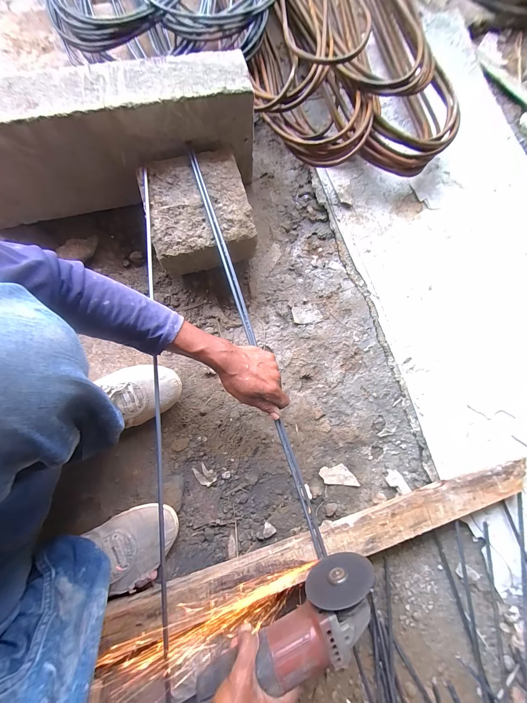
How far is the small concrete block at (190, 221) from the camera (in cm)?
56.3
